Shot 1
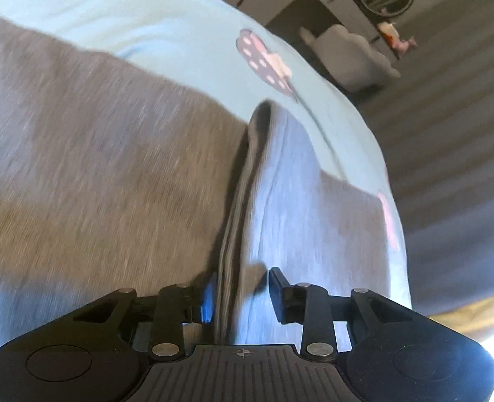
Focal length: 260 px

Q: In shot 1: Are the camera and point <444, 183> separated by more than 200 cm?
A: No.
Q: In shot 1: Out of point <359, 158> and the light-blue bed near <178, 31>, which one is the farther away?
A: Farther: point <359, 158>
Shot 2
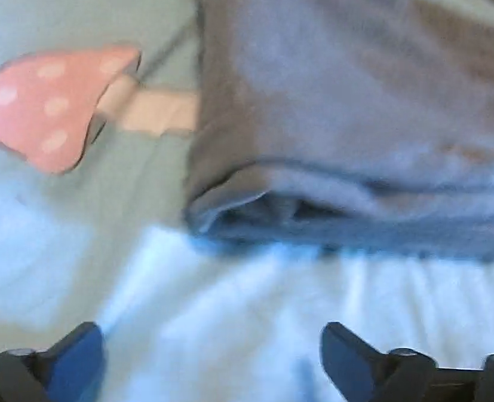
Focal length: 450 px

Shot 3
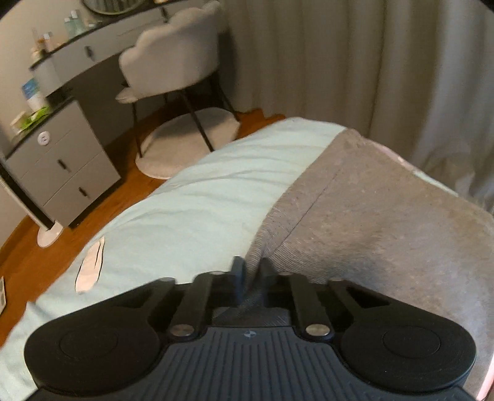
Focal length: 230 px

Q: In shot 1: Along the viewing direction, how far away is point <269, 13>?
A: Its depth is about 109.8 cm.
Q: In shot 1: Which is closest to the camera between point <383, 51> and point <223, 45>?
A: point <223, 45>
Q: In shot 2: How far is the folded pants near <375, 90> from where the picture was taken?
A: Around 24.9 cm.
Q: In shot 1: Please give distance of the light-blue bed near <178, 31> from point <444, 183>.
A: Roughly 119.9 cm in a straight line.
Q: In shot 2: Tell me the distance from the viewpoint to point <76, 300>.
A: Depth: 17.3 cm.
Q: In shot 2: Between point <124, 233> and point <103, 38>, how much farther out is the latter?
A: Roughly 7.5 cm farther from the camera.
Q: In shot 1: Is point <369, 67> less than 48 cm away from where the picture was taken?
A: No.
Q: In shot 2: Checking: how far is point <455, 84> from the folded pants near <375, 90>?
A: About 8.1 cm.
